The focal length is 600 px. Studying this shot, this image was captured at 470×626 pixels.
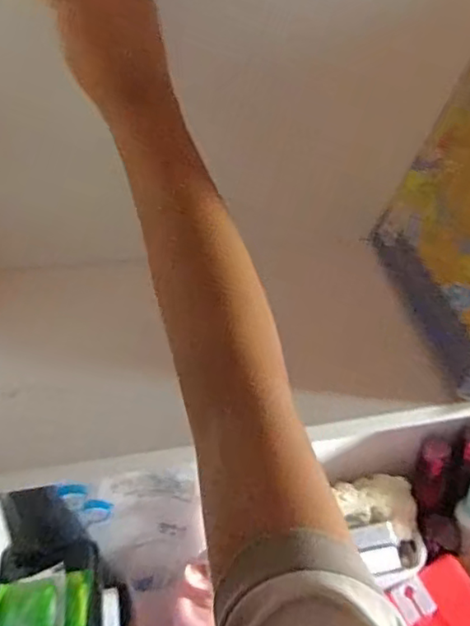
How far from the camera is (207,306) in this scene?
0.333 metres

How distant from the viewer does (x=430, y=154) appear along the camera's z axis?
516 millimetres

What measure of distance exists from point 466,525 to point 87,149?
27.63 inches

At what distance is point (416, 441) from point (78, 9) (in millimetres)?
696

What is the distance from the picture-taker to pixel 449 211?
0.480 m

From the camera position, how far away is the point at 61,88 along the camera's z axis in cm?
48.6

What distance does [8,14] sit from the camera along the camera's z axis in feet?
1.456

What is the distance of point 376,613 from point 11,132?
16.82 inches

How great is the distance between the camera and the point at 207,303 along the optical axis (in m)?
0.333

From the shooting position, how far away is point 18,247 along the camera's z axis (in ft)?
1.691

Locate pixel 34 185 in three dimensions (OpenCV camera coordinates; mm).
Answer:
(-165, -110, 508)

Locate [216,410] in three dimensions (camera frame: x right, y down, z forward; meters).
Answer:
(-0.008, 0.048, 0.313)

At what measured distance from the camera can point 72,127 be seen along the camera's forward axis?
50.2 cm

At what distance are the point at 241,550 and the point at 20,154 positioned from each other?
37.1cm

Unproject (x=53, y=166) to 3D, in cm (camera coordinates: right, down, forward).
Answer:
(-15.1, -12.7, 50.9)

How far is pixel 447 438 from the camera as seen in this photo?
82.6 centimetres
